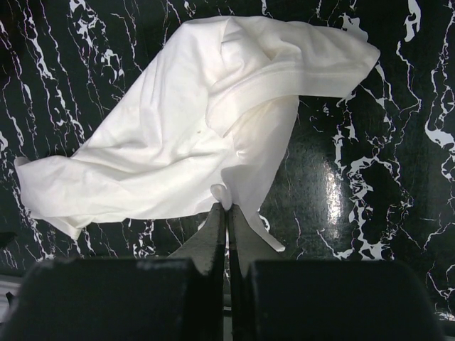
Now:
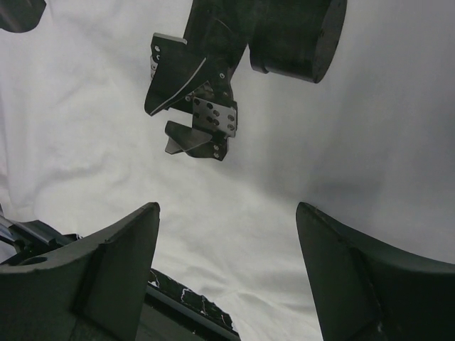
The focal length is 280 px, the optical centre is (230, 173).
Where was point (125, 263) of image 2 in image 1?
on the gripper
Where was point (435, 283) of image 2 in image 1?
on the gripper
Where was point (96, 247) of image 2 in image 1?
on the gripper
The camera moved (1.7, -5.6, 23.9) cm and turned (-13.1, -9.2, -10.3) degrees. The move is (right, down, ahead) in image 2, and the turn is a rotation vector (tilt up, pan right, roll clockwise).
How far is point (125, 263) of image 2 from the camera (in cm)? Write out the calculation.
Same point in image 1: it moves with the camera, so can't triangulate
Depth ≈ 10.2 cm
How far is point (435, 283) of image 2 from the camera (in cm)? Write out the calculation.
Same point in image 1: it moves with the camera, so can't triangulate
Depth ≈ 5.0 cm
